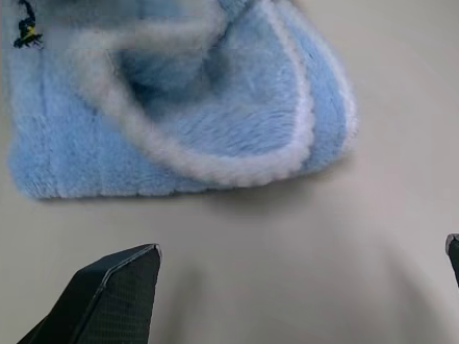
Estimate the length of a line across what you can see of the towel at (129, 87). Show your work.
True span: about 12.5 cm
Edges: (7, 90), (348, 84)
Apparent span = sqrt((348 - 7)^2 + (90 - 84)^2) = 341 px
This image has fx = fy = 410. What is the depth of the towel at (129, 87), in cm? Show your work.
Distance from the camera = focal length * true span / apparent span = 410 * 12.5 / 341 = 15.0 cm
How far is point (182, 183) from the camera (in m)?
0.137
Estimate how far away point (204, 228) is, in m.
0.141
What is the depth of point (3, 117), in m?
0.137
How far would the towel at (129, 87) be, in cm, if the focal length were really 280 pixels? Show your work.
Distance from the camera = focal length * true span / apparent span = 280 * 12.5 / 341 = 10.3 cm
